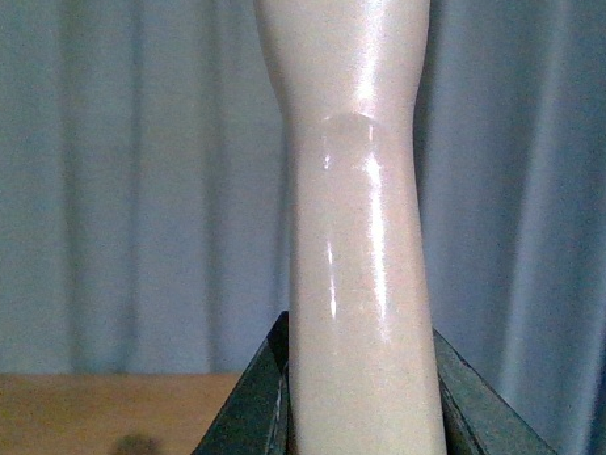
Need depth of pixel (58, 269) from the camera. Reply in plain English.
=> The camera is 65.0 cm from pixel (58, 269).
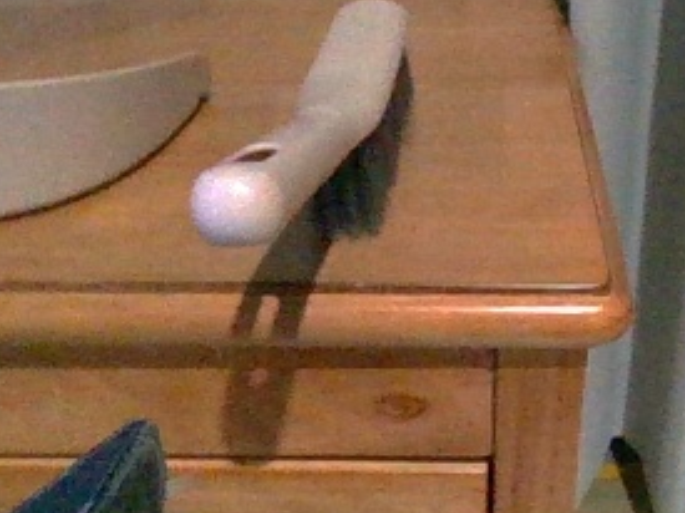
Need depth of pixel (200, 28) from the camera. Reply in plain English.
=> The camera is 66.6 cm from pixel (200, 28).
